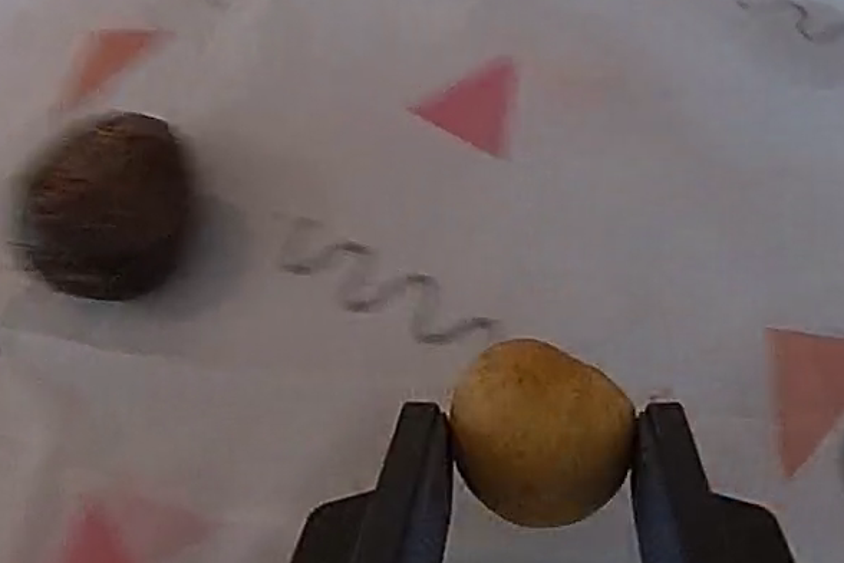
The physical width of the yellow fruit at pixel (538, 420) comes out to 0.026m.
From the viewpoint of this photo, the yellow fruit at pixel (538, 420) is 0.112m away.
